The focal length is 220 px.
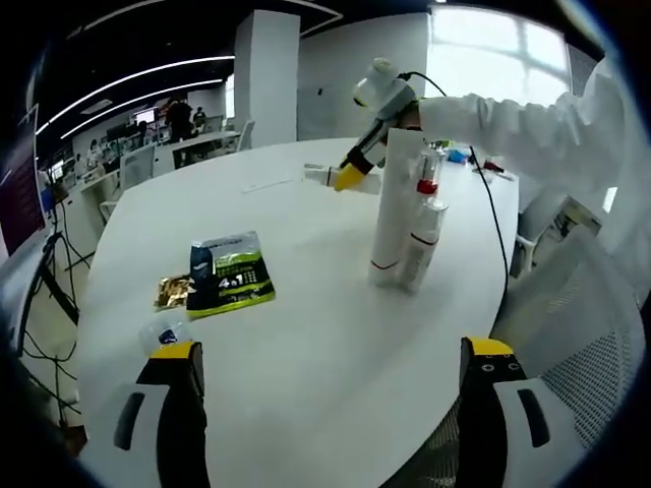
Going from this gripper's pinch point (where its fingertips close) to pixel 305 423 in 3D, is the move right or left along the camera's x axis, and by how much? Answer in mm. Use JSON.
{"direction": "left", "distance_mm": 18}

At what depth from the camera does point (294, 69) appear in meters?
2.32

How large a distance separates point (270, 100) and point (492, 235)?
305.4 centimetres

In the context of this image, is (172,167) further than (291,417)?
Yes

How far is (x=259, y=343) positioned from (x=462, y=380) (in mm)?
188

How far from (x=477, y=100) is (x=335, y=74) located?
341.6 cm

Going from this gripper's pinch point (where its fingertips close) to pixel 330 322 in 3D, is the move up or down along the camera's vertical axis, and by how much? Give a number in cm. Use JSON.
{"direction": "down", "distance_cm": 3.4}

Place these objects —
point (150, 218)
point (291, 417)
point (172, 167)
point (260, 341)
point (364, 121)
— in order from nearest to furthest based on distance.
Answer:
point (291, 417)
point (260, 341)
point (150, 218)
point (172, 167)
point (364, 121)

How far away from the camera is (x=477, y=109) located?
19.4cm

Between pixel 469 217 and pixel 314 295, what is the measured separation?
1.442 feet

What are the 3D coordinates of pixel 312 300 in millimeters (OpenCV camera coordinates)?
(-21, 66, 251)

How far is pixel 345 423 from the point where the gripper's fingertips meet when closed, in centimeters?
10.2

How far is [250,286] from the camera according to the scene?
0.855ft

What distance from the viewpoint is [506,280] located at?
0.28m

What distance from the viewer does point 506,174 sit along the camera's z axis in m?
1.09

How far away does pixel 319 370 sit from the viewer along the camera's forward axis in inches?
7.03

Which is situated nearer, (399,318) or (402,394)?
(402,394)

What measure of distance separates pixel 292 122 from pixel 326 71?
1.10m

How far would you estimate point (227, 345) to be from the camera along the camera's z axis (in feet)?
0.63

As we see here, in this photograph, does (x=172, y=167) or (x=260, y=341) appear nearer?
(x=260, y=341)

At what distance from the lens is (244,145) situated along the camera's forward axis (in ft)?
5.88

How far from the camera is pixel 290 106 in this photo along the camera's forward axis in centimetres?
263.4

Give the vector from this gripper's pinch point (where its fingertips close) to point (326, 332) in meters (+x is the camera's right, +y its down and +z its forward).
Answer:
(-0.002, 0.042, 0.090)

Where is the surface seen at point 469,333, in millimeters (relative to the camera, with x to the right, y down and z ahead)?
(166, 107, 204)

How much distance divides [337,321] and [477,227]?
40.5cm

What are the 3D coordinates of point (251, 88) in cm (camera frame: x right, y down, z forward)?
(-103.6, -204.3, 215.8)

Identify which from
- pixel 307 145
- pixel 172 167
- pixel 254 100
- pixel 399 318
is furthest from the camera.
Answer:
pixel 254 100
